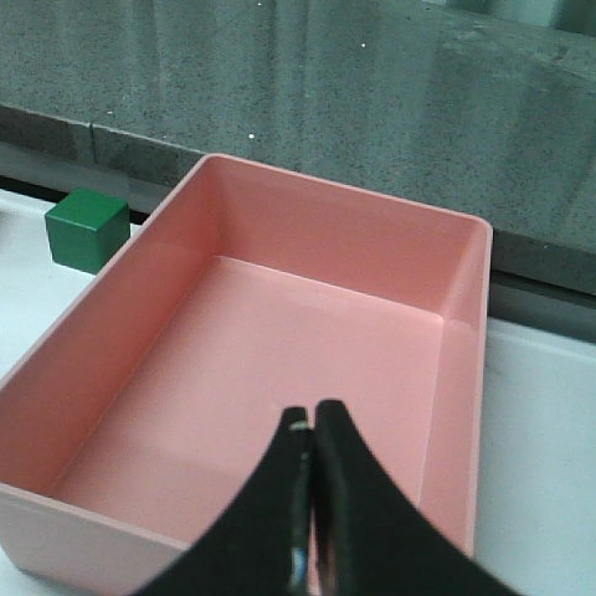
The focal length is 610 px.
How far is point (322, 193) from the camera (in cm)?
49.5
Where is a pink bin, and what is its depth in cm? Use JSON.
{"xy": [275, 288], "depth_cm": 53.4}
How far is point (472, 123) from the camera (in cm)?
65.0
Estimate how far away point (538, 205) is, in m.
0.531
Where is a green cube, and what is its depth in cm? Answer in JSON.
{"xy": [87, 226], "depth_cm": 50.0}
